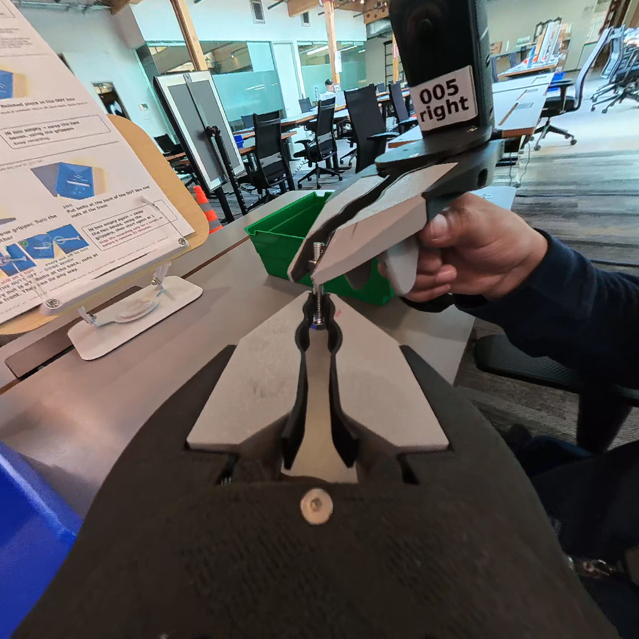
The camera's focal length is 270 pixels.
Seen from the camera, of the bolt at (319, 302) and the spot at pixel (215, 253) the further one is the spot at pixel (215, 253).
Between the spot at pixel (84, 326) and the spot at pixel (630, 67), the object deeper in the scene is the spot at pixel (630, 67).
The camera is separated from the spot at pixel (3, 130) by 35 centimetres.
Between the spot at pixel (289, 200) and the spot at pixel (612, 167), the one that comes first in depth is the spot at pixel (289, 200).
